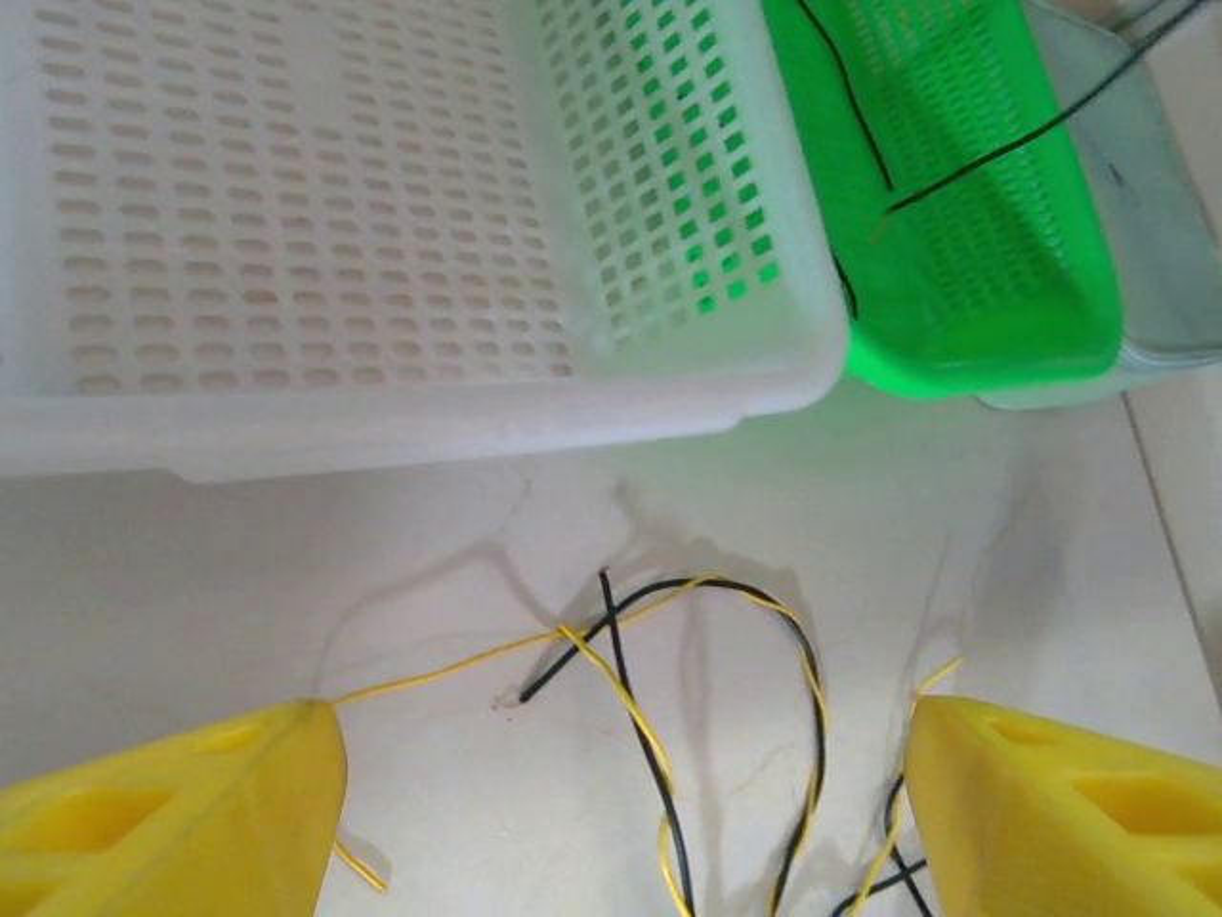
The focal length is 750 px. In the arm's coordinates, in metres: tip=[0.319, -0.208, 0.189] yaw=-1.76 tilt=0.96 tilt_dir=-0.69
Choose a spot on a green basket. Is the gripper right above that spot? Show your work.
Green basket: at (986, 287)
Spot straight below the gripper: (311, 740)
Offset right in the image ≈ 0.344 m
Offset up in the image ≈ 0.249 m
Image right, in the arm's axes = (cos(yaw), sin(yaw)) = (cos(-1.76), sin(-1.76)) = (-0.188, -0.982)
Image up, in the arm's axes = (-sin(yaw), cos(yaw)) = (0.982, -0.188)
Move = offset right × image right + offset up × image up = 0.344 × (-0.188, -0.982) + 0.249 × (0.982, -0.188) = (0.180, -0.385) m
Goal = tip + move = (0.319, -0.208) + (0.180, -0.385) = (0.499, -0.593) m
Distance to move = √(0.180² + (-0.385)²) = 0.425 m
Lined up (within 0.02 m)? 0.425 ≥ 0.02, so no
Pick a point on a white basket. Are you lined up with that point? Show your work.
White basket: at (316, 234)
Spot straight below the gripper: (311, 740)
Offset right in the image ≈ -0.022 m
Offset up in the image ≈ 0.168 m
Image right, in the arm's axes = (cos(yaw), sin(yaw)) = (cos(-1.76), sin(-1.76)) = (-0.188, -0.982)
Image up, in the arm's axes = (-sin(yaw), cos(yaw)) = (0.982, -0.188)
Move = offset right × image right + offset up × image up = -0.022 × (-0.188, -0.982) + 0.168 × (0.982, -0.188) = (0.169, -0.010) m
Goal = tip + move = (0.319, -0.208) + (0.169, -0.010) = (0.488, -0.218) m
Distance to move = √(0.169² + (-0.010)²) = 0.169 m
Lined up (within 0.02 m)? 0.169 ≥ 0.02, so no
